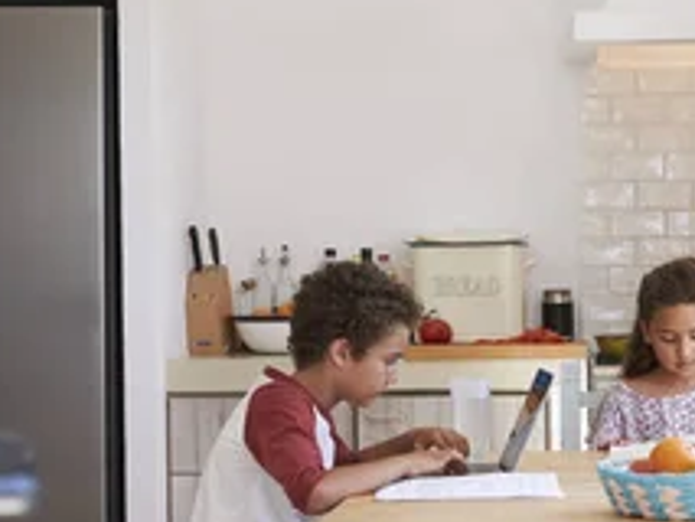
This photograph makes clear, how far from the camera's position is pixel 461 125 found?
17.6ft

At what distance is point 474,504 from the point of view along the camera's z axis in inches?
106

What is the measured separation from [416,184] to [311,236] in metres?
0.35

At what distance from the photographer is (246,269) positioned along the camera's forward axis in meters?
5.38

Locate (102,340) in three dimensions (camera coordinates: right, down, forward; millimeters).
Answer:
(-636, 212, 4752)

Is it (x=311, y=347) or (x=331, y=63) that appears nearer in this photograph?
(x=311, y=347)

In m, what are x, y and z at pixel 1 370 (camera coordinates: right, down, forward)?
(-0.90, 0.29, 4.78)

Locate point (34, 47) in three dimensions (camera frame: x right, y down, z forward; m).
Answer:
(-0.81, -0.56, 4.79)

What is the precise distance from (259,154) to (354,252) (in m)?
0.41

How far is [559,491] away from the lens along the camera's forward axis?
9.20 ft

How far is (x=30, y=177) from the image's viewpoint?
15.7ft

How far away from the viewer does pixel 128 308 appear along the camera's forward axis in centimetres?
475

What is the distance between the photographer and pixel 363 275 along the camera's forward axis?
331 centimetres

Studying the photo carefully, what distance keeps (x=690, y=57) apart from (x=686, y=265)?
1721 mm

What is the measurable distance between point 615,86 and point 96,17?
5.07 feet

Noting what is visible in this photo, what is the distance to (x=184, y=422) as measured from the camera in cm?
480

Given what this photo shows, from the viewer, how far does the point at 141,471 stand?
15.6ft

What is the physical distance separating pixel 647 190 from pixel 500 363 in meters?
0.93

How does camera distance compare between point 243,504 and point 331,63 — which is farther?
point 331,63

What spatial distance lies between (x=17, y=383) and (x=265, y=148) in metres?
1.11
